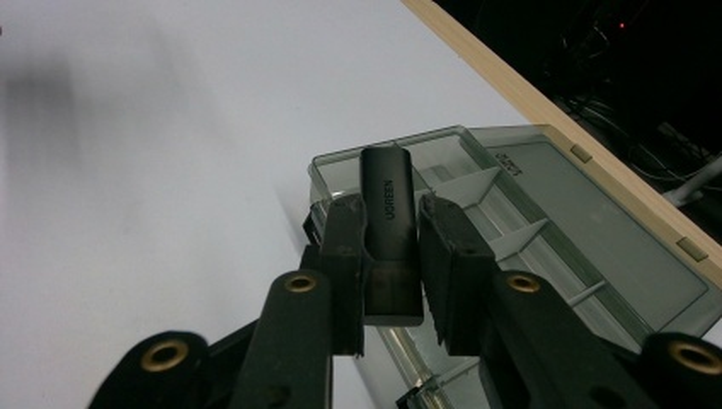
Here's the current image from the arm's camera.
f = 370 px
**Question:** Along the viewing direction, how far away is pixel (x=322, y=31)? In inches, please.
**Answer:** Depth: 16.9 inches.

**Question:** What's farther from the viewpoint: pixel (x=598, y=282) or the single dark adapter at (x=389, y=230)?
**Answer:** That's pixel (x=598, y=282).

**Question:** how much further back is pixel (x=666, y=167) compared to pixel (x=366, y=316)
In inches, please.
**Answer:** 55.5 inches farther.

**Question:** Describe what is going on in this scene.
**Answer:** A black gripper has its two fingers on either side of a small dark device, above a clear plastic organizer with its lid open. The organizer has several compartments and rests on a white tabletop with a wood-coloured edge. Beyond the table is a dark area with some cables.

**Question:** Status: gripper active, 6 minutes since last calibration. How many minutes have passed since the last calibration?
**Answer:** It has been 6 minutes since the last calibration.

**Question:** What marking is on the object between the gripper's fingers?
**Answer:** It has the word UGREEN printed on it.

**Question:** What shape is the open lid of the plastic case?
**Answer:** Flat and roughly rectangular

